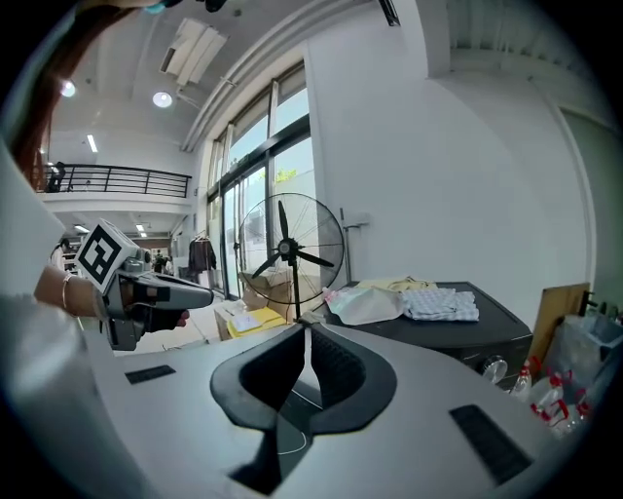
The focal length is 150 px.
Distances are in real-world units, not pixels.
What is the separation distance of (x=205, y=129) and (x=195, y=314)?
4697 millimetres

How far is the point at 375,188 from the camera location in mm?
933

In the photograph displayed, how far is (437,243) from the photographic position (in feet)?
2.405

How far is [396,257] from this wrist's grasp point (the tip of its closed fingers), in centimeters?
97.7

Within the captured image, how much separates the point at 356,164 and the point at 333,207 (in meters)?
0.379

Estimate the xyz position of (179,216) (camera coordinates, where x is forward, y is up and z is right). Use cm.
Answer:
(394.9, 114.8, -433.4)

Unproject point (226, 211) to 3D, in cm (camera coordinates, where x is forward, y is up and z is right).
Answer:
(278.6, 81.3, -171.1)

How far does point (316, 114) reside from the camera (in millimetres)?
1146

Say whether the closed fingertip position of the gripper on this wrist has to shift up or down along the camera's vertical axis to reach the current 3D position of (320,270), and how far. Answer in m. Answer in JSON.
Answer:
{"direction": "down", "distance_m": 0.084}

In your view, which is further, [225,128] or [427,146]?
[225,128]

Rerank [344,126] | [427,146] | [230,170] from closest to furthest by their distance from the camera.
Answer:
[427,146] → [344,126] → [230,170]

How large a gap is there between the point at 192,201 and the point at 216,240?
5.760 ft

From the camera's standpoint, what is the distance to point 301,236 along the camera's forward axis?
106.2 centimetres

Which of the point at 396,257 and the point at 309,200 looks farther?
the point at 309,200

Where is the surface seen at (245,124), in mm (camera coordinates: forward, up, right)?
(2470, 2762, -1362)

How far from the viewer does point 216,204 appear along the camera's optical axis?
3132mm

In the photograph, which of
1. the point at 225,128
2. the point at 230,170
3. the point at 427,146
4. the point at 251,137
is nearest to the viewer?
the point at 427,146

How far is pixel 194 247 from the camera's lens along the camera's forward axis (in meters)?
2.579

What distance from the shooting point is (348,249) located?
1.069 meters

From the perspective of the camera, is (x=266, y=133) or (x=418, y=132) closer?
(x=418, y=132)

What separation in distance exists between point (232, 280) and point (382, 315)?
2.981 meters

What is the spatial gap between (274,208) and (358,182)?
123.9cm

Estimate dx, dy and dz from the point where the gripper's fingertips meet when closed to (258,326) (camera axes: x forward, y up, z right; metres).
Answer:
(0.761, -0.442, -0.317)

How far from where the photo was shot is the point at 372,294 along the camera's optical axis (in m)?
0.344

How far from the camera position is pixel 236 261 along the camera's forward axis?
97.40 inches

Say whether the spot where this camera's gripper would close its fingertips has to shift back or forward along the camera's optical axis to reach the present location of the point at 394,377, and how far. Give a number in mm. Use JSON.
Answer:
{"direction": "back", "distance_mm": 65}

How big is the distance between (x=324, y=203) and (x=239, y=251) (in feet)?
6.012
